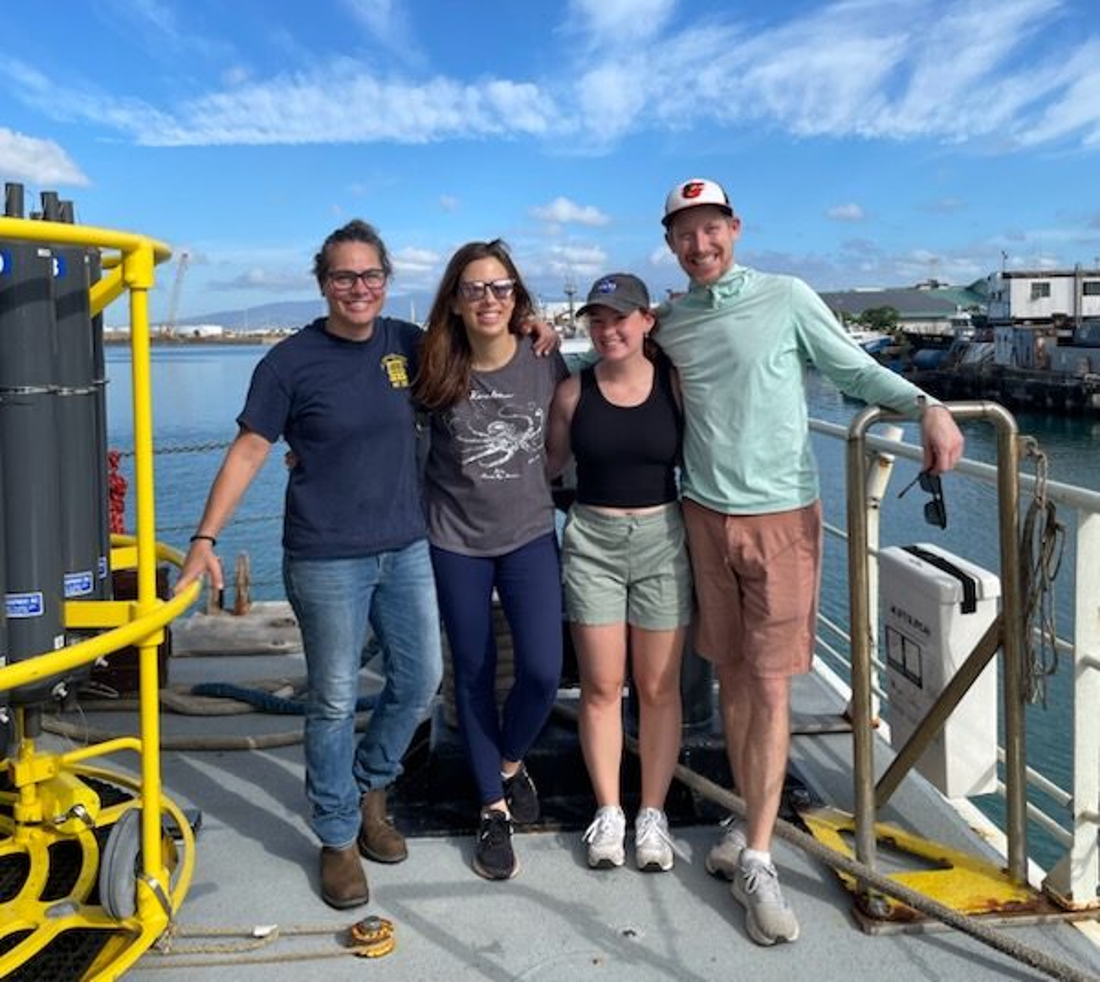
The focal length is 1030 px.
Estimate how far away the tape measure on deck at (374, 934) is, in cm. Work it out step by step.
Edge pixels: (347, 937), (396, 937)
Actual span ~ 12.3 cm
Span in the image = 396 - 347 = 49 px
Distance = focal length * actual span / span in the image = 1030 * 12.3 / 49 = 258.6 cm
